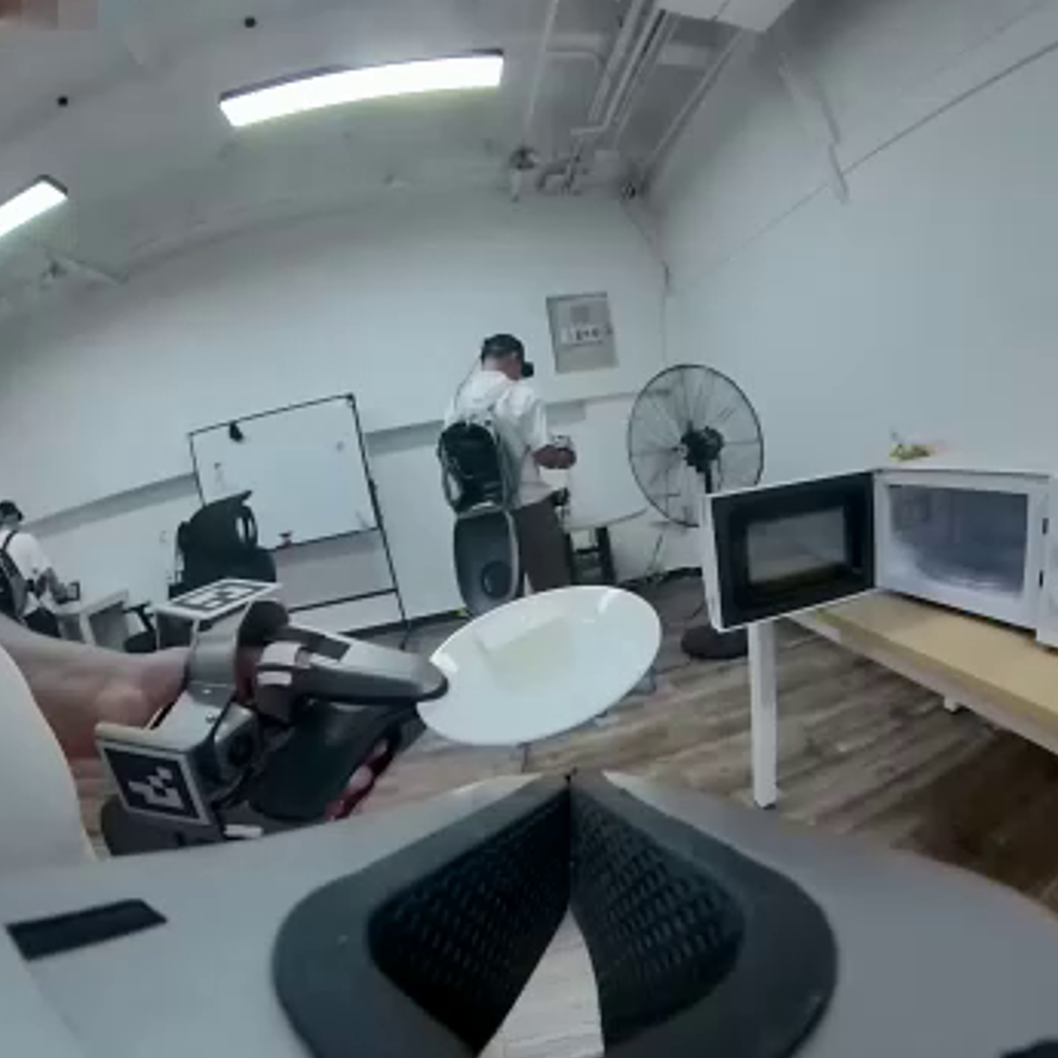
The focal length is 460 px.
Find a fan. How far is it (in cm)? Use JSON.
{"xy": [697, 430], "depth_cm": 209.1}
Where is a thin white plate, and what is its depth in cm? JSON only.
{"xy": [553, 660], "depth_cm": 26.7}
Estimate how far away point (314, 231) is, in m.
2.493
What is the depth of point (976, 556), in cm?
71.8
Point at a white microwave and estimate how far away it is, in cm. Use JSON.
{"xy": [970, 544], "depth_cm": 76.4}
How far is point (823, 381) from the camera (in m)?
1.893
